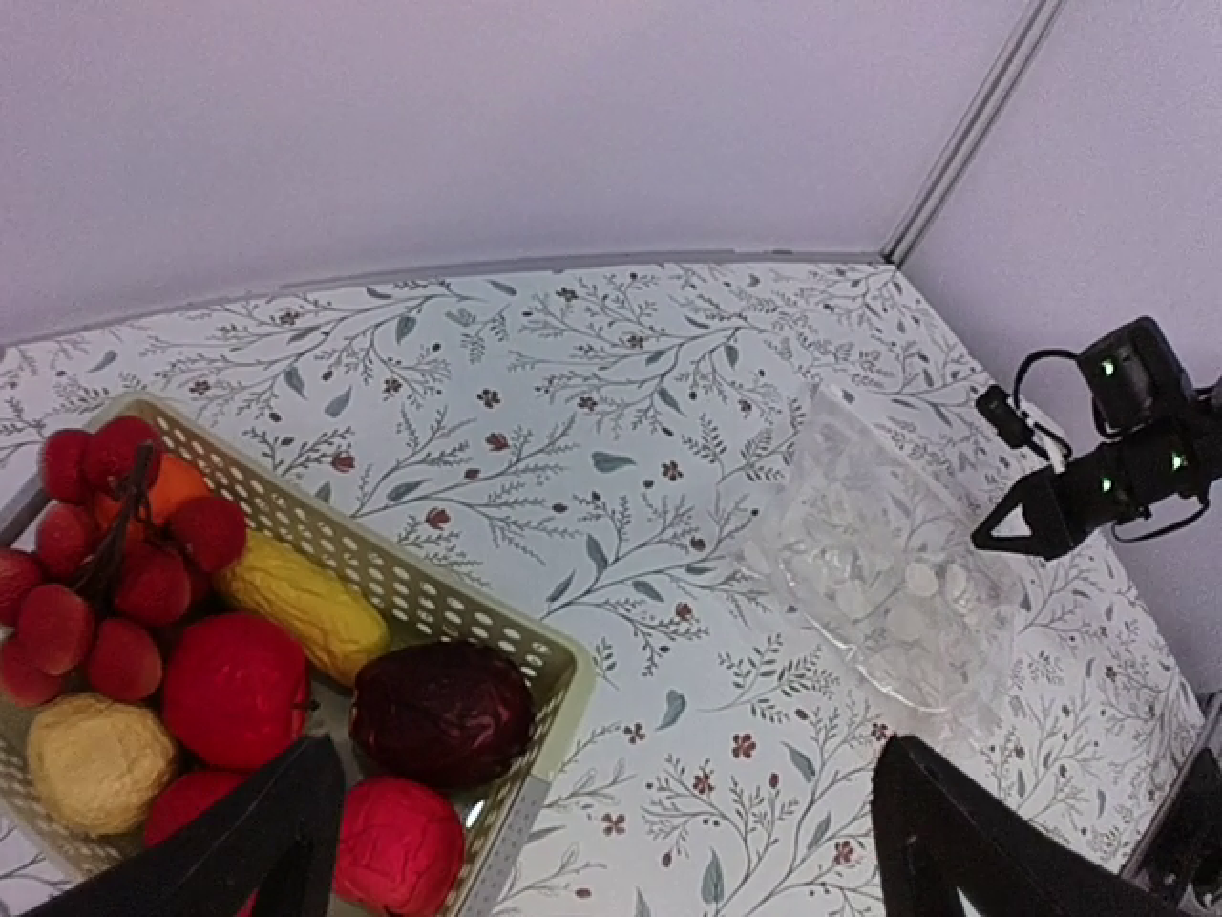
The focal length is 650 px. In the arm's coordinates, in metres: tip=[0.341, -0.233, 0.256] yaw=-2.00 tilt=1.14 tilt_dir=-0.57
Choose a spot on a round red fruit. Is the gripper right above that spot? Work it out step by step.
Round red fruit: pixel (62, 463)
Going straight down, the gripper lands at: (483, 845)
Gap right in the picture ≈ -0.222 m
Gap up in the picture ≈ 0.123 m
Picture right, in the arm's axes = (cos(yaw), sin(yaw)) = (cos(-2.00), sin(-2.00)) = (-0.416, -0.909)
Picture up, in the arm's axes = (-sin(yaw), cos(yaw)) = (0.909, -0.416)
Move = gap right × picture right + gap up × picture up = -0.222 × (-0.416, -0.909) + 0.123 × (0.909, -0.416) = (0.204, 0.151) m
Target = tip + move = (0.341, -0.233) + (0.204, 0.151) = (0.545, -0.082) m
Length of the move = √(0.204² + 0.151²) = 0.254 m
Lined up (within 0.02 m)? 0.254 ≥ 0.02, so no
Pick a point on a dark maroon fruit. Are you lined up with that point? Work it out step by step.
Dark maroon fruit: pixel (443, 711)
Going straight down, the gripper lands at: (483, 845)
Gap right in the picture ≈ -0.021 m
Gap up in the picture ≈ 0.058 m
Picture right, in the arm's axes = (cos(yaw), sin(yaw)) = (cos(-2.00), sin(-2.00)) = (-0.416, -0.909)
Picture up, in the arm's axes = (-sin(yaw), cos(yaw)) = (0.909, -0.416)
Move = gap right × picture right + gap up × picture up = -0.021 × (-0.416, -0.909) + 0.058 × (0.909, -0.416) = (0.061, -0.005) m
Target = tip + move = (0.341, -0.233) + (0.061, -0.005) = (0.402, -0.238) m
Length of the move = √(0.061² + (-0.005)²) = 0.061 m
Lined up (within 0.02 m)? 0.061 ≥ 0.02, so no
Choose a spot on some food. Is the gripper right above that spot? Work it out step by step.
Food: pixel (340, 631)
Going straight down, the gripper lands at: (483, 845)
Gap right in the picture ≈ -0.075 m
Gap up in the picture ≈ 0.097 m
Picture right, in the arm's axes = (cos(yaw), sin(yaw)) = (cos(-2.00), sin(-2.00)) = (-0.416, -0.909)
Picture up, in the arm's axes = (-sin(yaw), cos(yaw)) = (0.909, -0.416)
Move = gap right × picture right + gap up × picture up = -0.075 × (-0.416, -0.909) + 0.097 × (0.909, -0.416) = (0.119, 0.028) m
Target = tip + move = (0.341, -0.233) + (0.119, 0.028) = (0.460, -0.205) m
Length of the move = √(0.119² + 0.028²) = 0.122 m
Lined up (within 0.02 m)? 0.122 ≥ 0.02, so no
